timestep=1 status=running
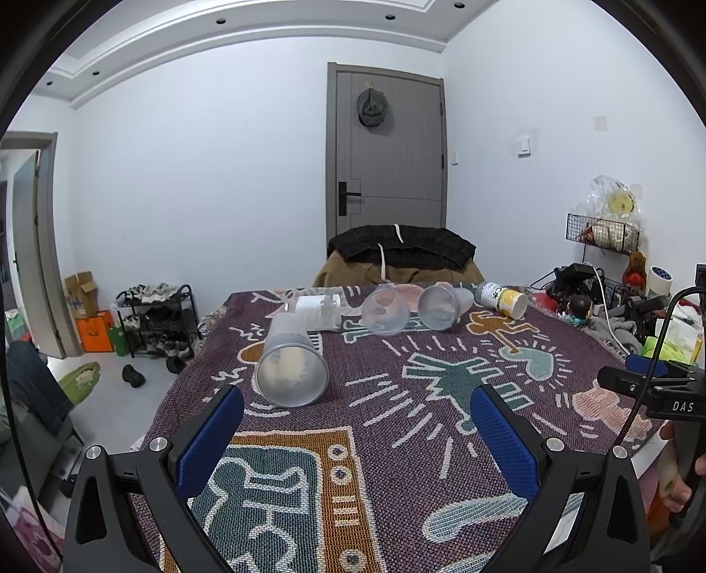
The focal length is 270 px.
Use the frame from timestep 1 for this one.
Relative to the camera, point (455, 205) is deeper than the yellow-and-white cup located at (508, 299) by 1205mm.
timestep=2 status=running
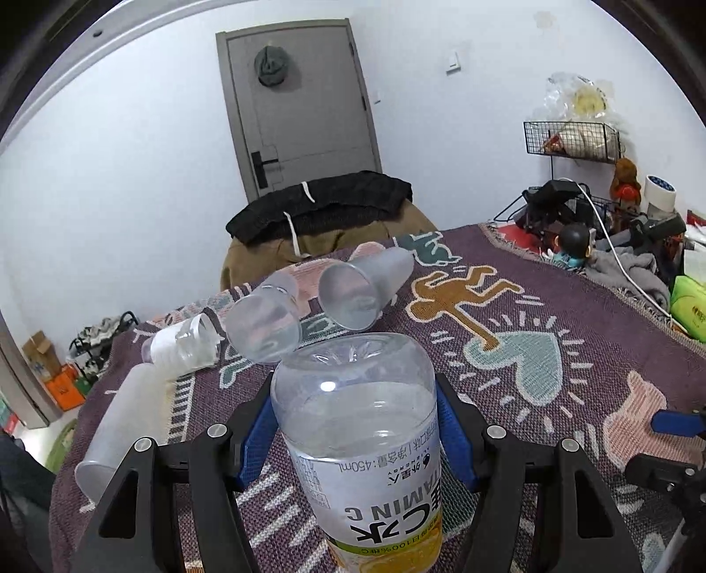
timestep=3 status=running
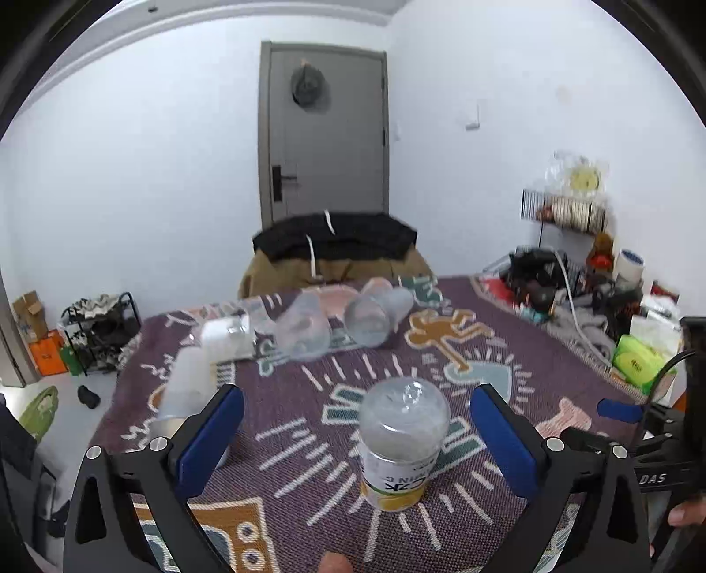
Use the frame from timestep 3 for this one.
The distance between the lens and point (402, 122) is 1452mm.
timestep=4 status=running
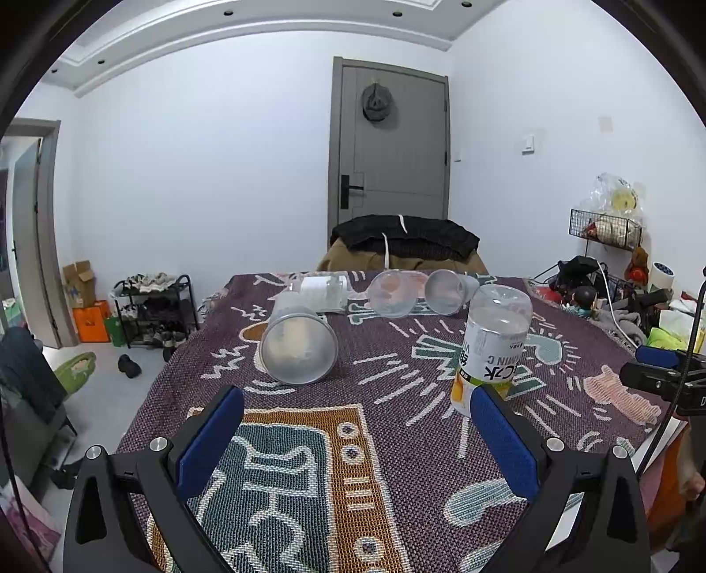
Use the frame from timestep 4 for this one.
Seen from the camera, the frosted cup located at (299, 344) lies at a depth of 294mm.
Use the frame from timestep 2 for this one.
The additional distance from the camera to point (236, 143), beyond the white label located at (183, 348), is 991mm.
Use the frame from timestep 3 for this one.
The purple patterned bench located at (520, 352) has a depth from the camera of 409mm.
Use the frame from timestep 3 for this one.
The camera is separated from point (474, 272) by 1212mm.
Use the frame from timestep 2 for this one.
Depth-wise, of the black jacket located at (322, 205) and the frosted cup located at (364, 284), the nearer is the frosted cup.
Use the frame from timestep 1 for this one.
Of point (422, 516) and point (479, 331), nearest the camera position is point (422, 516).
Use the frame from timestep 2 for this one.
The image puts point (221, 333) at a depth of 381mm.
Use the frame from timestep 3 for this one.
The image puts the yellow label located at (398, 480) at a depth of 162mm.
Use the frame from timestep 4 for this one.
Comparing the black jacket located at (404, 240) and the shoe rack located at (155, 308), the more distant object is the shoe rack.
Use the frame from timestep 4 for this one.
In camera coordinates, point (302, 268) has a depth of 1872mm.
